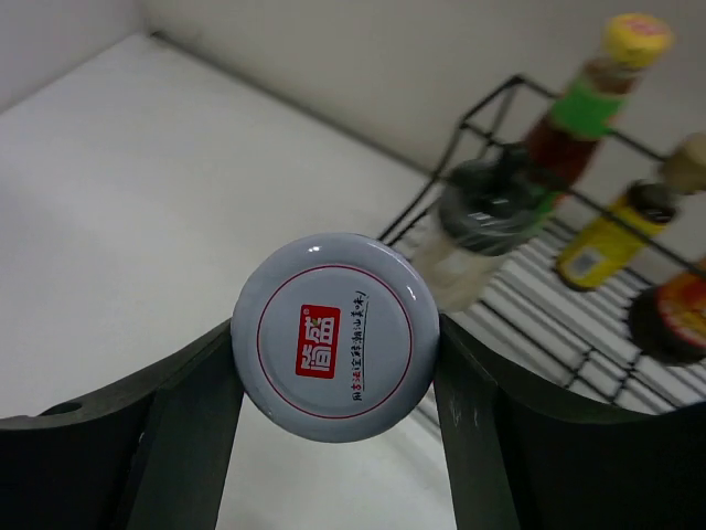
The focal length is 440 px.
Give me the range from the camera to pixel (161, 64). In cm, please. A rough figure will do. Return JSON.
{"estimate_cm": 68}
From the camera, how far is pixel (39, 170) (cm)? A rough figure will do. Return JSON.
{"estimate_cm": 56}
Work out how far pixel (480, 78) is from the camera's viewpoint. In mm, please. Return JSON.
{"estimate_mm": 492}
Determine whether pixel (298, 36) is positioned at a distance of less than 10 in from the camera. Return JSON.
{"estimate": false}
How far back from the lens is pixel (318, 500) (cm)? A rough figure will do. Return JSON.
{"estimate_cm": 40}
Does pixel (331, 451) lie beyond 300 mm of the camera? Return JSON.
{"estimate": true}
